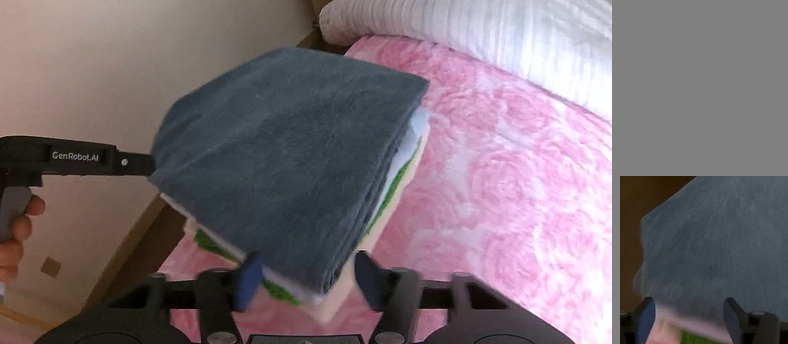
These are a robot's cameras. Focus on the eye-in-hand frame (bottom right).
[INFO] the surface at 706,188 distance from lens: 0.284 m
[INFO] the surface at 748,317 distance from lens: 0.105 m
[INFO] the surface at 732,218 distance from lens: 0.274 m
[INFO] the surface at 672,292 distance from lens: 0.238 m
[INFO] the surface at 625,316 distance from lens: 0.101 m
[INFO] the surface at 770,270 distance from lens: 0.257 m
